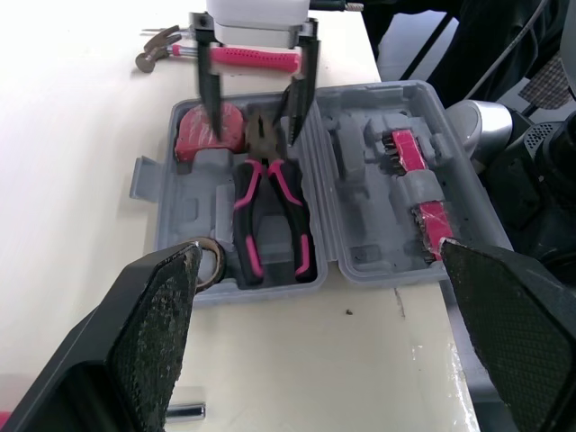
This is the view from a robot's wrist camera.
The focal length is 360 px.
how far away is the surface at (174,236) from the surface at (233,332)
approximately 7.8 centimeters

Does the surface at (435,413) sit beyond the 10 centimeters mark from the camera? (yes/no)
yes

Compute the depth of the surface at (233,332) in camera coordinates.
approximately 21.5 centimeters

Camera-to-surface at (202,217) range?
approximately 25.0 centimeters

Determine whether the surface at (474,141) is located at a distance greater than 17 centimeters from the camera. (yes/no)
yes

